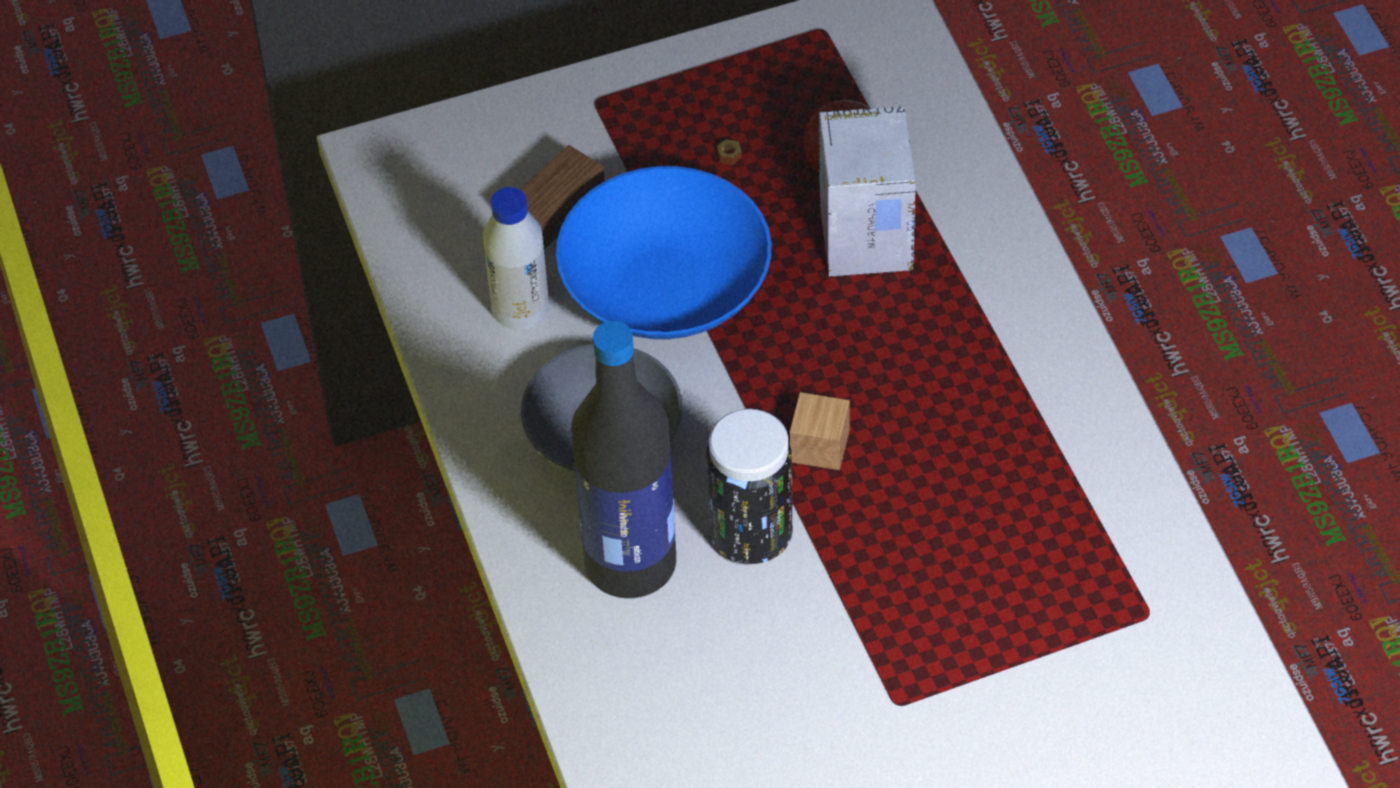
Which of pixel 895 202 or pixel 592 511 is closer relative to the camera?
pixel 592 511

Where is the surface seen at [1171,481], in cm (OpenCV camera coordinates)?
(38.9, 7.2, 305.4)

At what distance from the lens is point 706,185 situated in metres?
3.20

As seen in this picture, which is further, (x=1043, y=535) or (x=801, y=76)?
(x=801, y=76)

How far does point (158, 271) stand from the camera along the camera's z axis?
413.9 centimetres

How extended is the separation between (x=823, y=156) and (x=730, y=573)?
1.232 feet

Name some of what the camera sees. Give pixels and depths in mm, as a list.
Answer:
- bottle (623, 474): 2861 mm
- box (867, 191): 3100 mm

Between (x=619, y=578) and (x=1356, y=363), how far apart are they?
4.295 ft

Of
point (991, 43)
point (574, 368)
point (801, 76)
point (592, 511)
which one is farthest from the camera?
point (991, 43)

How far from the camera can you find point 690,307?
3.17 meters

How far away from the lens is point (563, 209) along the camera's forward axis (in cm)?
320.8

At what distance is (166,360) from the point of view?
4.07m

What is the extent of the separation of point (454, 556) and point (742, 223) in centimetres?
83.4

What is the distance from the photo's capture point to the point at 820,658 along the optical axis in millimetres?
2962

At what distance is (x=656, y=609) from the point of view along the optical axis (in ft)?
9.82

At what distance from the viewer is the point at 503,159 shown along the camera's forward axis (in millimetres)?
3281

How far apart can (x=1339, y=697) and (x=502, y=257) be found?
3.744ft

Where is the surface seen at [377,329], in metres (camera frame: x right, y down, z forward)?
(-0.336, -0.067, 3.857)
